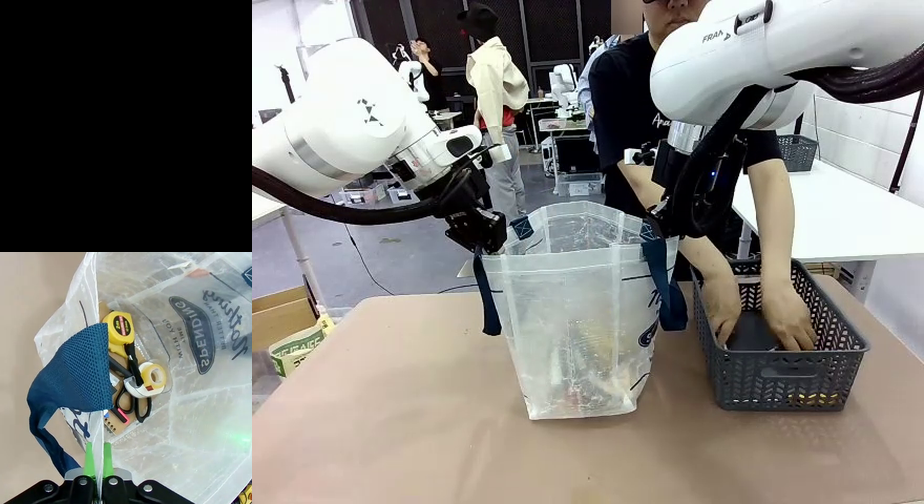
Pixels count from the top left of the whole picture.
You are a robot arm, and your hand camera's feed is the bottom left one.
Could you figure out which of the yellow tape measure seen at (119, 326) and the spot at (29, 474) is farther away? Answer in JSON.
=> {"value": "spot at (29, 474)"}
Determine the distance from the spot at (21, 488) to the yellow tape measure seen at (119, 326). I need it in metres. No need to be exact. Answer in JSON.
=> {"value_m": 0.33}
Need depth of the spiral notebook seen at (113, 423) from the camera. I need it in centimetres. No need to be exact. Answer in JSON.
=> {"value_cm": 28}
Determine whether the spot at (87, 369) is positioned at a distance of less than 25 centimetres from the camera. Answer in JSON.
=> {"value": true}
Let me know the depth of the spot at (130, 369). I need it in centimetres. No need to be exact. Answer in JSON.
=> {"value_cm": 29}
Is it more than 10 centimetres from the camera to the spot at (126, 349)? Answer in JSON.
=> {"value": true}
